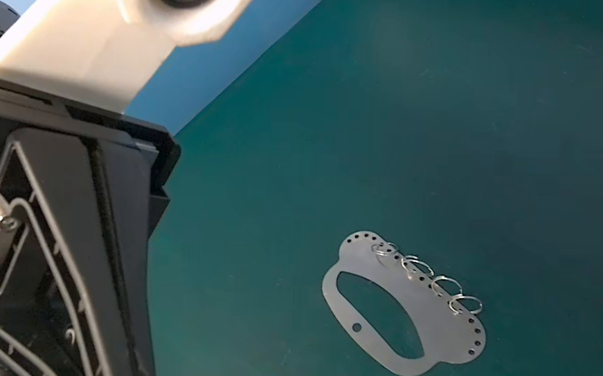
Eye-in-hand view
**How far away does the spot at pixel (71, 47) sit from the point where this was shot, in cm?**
That's 12.2 cm.

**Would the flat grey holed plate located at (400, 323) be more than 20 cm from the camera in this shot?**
Yes

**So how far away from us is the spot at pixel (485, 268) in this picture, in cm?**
Looks like 46.0 cm.

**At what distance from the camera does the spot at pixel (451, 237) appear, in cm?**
It's about 48.6 cm away.

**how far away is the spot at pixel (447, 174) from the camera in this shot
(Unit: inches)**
Close to 20.9 in.

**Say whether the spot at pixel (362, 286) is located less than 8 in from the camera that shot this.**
No

